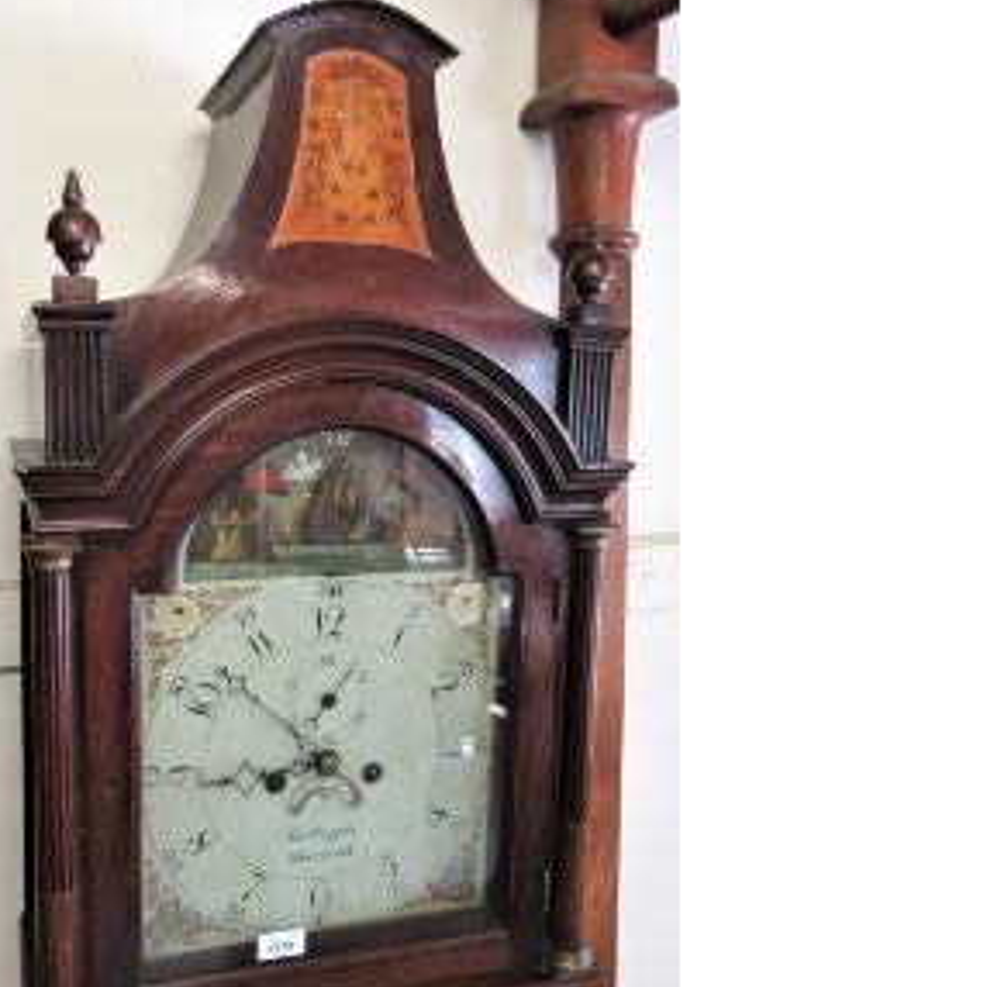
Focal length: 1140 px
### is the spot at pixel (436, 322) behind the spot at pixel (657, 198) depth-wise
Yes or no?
No

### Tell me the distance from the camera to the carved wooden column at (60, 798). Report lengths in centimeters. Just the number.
88

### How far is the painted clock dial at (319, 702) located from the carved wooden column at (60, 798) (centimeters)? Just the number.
23

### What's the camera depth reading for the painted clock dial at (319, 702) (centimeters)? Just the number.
98

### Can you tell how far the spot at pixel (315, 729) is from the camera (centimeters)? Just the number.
98

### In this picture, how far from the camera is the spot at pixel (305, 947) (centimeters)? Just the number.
98

